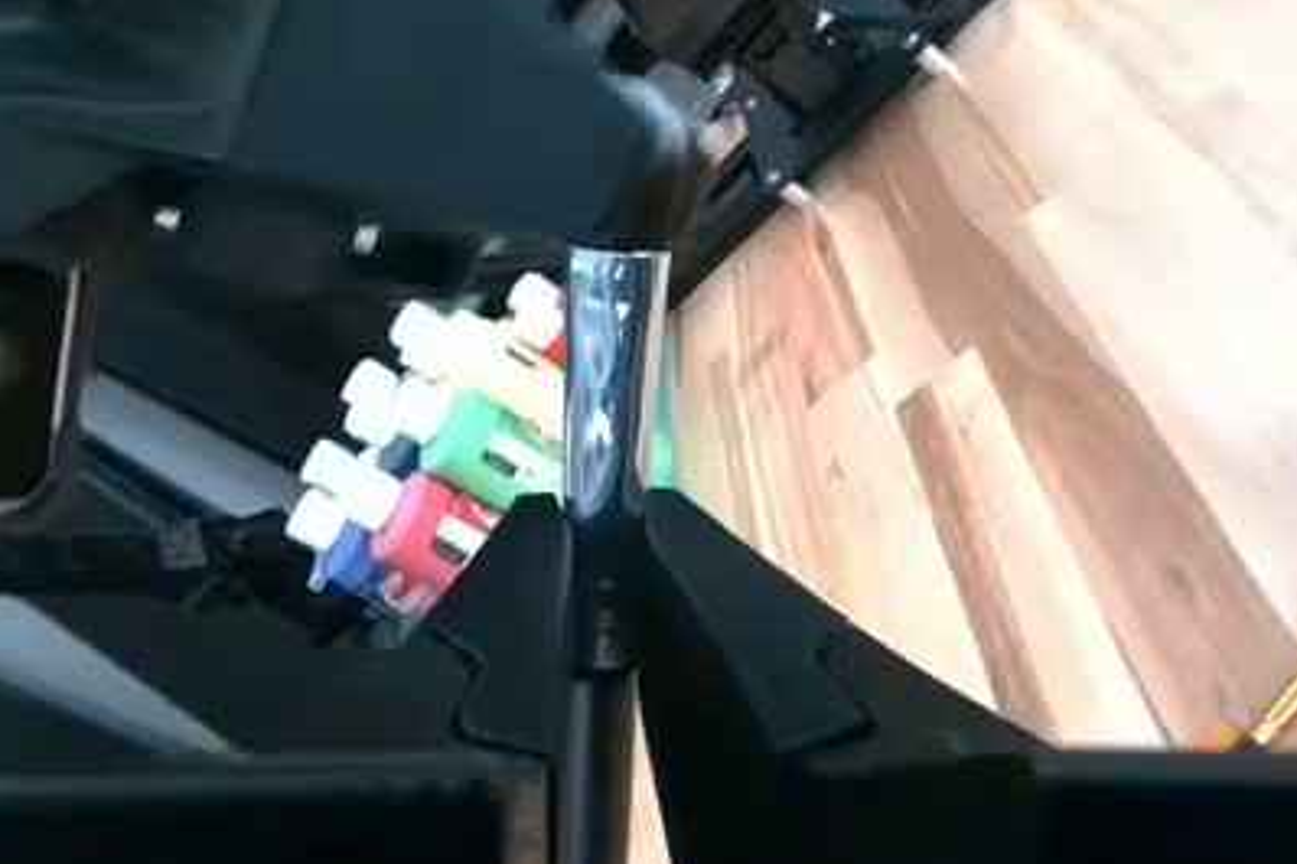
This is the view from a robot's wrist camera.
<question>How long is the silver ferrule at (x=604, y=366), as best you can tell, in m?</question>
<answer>0.029 m</answer>
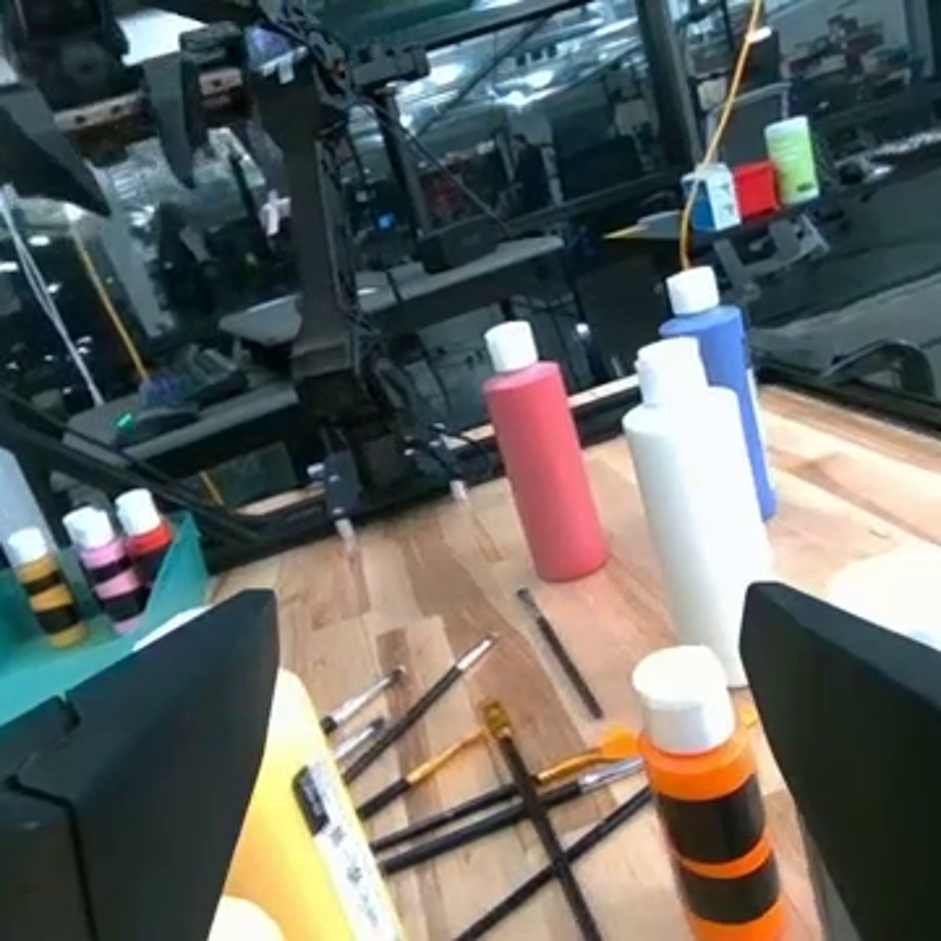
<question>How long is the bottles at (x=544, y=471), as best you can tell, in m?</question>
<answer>0.171 m</answer>
